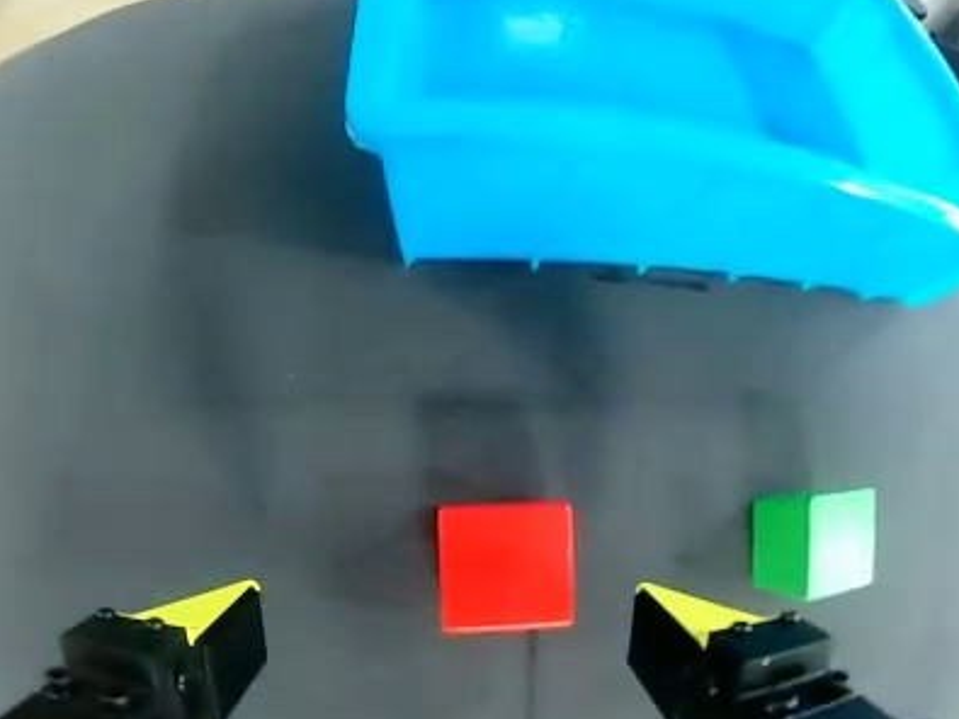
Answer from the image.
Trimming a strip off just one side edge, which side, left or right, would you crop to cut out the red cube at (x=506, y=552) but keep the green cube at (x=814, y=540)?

Left

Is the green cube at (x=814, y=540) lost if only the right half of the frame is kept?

No

